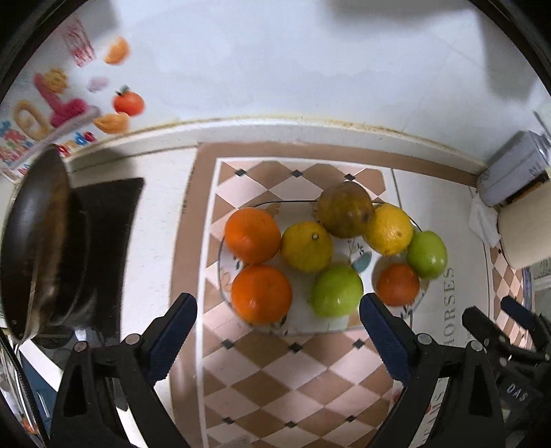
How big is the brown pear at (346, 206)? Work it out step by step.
Actual span ≈ 6.0 cm
Endpoints: (330, 233), (360, 185)
Span in pixels = √((360 − 330)² + (233 − 185)²) = 57 px
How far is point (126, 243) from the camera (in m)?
0.263
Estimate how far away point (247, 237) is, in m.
0.200
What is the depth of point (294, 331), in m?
0.209
